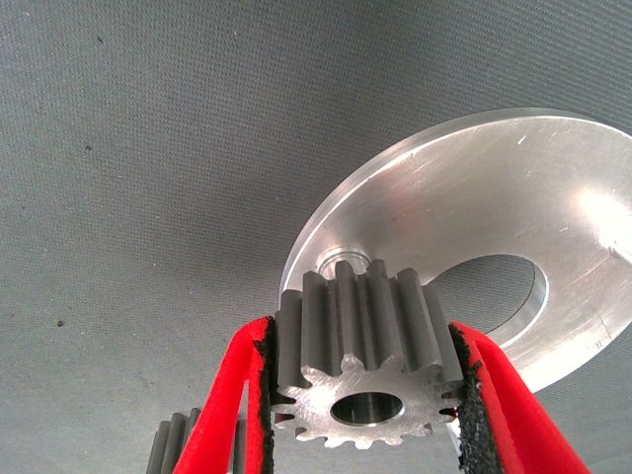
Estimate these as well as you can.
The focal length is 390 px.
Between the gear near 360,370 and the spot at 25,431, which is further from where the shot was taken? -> spot at 25,431
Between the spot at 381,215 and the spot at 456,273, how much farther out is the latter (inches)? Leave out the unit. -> 1.0
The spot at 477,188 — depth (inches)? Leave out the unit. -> 4.0
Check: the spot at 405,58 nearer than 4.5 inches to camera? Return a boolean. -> True
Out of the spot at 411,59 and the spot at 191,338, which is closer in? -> spot at 411,59
